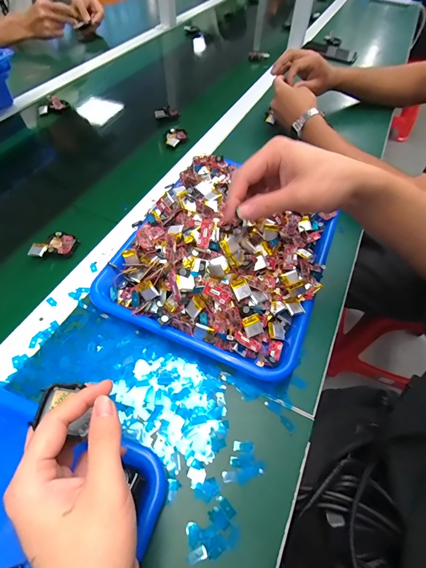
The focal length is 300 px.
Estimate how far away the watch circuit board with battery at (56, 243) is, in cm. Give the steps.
Endpoints: (31, 245), (79, 245)
Actual span ~ 6.7 cm
Span in the image = 79 - 31 = 48 px
Depth = focal length * actual span / span in the image = 300 * 6.7 / 48 = 41.9 cm
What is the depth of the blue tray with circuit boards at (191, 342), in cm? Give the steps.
Endpoints: (91, 302), (313, 302)
Actual span ~ 29.0 cm
Span in the image = 313 - 91 = 222 px
Depth = focal length * actual span / span in the image = 300 * 29.0 / 222 = 39.2 cm
